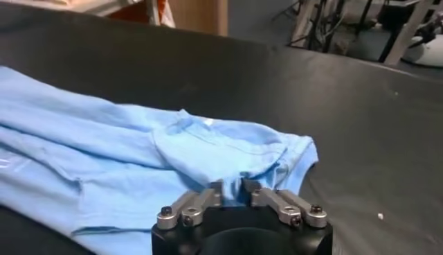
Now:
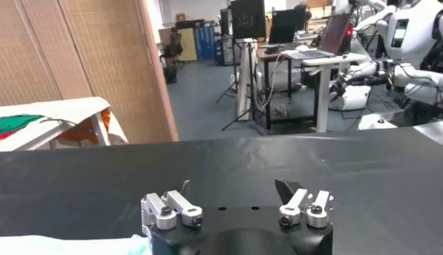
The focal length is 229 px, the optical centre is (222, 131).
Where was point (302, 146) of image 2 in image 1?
[375, 74]
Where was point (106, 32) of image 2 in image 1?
out of view
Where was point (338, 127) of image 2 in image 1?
hidden
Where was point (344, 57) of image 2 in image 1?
out of view
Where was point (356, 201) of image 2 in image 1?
[421, 137]
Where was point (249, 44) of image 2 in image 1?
out of view
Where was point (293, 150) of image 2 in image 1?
[364, 76]
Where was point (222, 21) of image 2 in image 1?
out of view
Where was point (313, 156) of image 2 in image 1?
[385, 86]
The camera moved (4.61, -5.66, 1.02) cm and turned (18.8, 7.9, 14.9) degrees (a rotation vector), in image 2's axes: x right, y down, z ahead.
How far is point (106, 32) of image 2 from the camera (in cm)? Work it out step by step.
In image 1: out of view, so can't triangulate
Depth by eye ≈ 167.4 cm
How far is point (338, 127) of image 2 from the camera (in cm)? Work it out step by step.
In image 1: hidden, so can't triangulate
Depth by eye ≈ 230.1 cm
